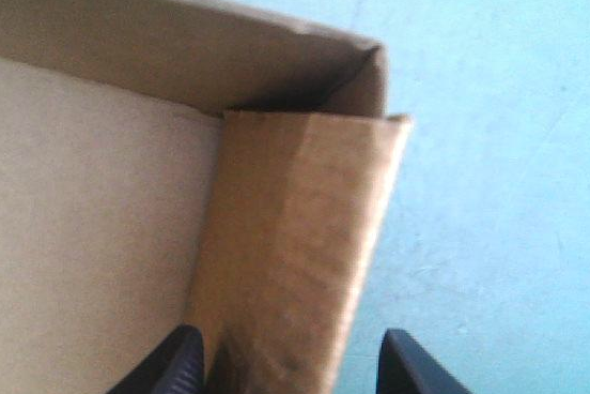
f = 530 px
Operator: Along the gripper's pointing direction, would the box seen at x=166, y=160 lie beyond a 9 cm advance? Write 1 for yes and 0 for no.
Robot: 0
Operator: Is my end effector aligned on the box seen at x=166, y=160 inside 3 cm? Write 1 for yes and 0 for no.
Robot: 0
